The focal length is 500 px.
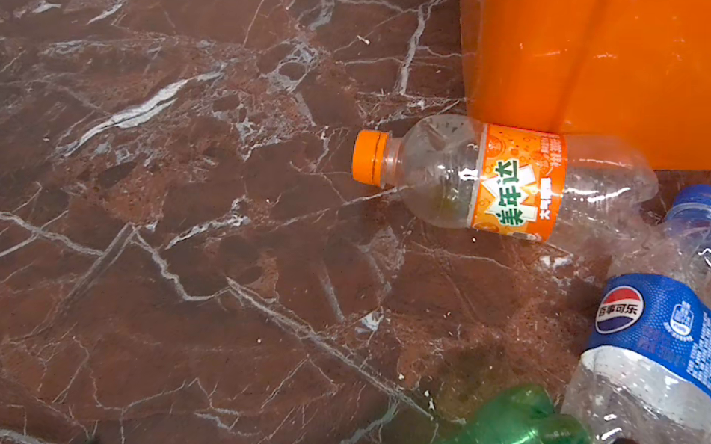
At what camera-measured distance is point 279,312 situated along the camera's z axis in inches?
11.85

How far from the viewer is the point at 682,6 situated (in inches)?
7.83

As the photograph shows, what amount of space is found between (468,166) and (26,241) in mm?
289

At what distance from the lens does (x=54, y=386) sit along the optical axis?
0.970ft

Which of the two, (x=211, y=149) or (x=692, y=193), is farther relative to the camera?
(x=211, y=149)

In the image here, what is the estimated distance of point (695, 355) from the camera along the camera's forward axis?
22.9 centimetres

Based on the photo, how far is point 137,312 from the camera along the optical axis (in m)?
0.309

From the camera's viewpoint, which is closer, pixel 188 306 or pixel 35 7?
pixel 188 306

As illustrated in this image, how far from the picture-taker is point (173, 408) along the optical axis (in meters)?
0.285

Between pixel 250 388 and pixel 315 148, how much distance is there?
149mm

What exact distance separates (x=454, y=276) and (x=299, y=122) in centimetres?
14.7

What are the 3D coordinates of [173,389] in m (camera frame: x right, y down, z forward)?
(-0.102, 0.087, 0.289)

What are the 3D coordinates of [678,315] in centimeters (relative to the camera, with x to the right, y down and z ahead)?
(14.9, 3.9, 23.5)

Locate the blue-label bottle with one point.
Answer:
(663, 330)

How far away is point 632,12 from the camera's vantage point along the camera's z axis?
0.204 meters

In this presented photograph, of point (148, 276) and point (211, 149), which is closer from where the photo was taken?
point (148, 276)

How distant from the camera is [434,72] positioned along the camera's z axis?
1.185 ft

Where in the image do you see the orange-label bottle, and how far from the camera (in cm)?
(500, 185), 26.1 cm

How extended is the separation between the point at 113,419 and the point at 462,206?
0.221m
